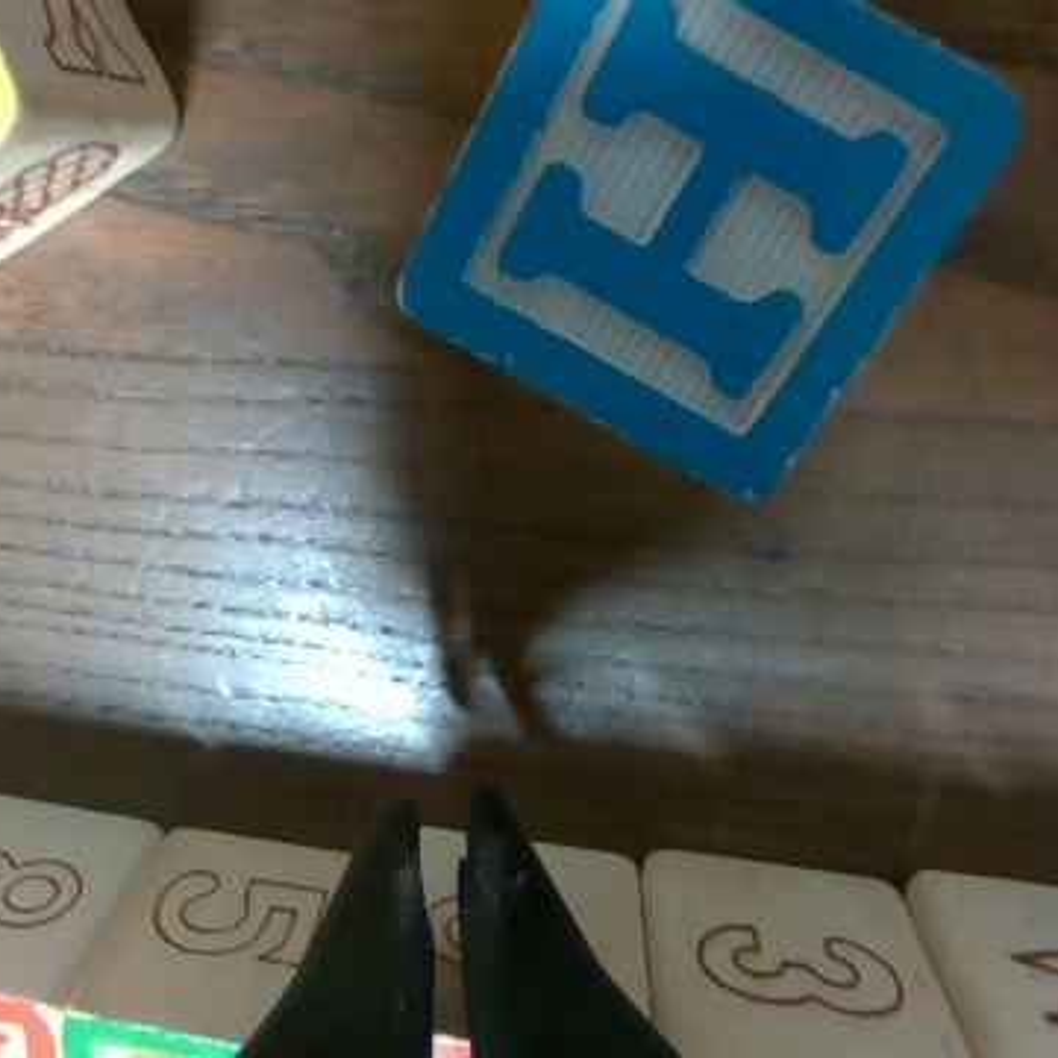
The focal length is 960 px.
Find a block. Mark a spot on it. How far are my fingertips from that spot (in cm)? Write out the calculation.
Where the fingertips would meet: pixel (411, 875), depth ≈ 9.5 cm
Block: pixel (733, 151), depth ≈ 6.0 cm
Ahead = object depth - fingertip depth = 6.0 - 9.5 = -3.5 cm
Right of the fingertips ≈ 2.0 cm
Down from the fingertips ≈ -5.8 cm
Distance = √(ahead² + right² + down²) = √((-3.5)² + 2.0² + (-5.8)²) = 7.1 cm
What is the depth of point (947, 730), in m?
0.10
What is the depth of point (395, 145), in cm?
9.2
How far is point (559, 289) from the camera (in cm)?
6.5
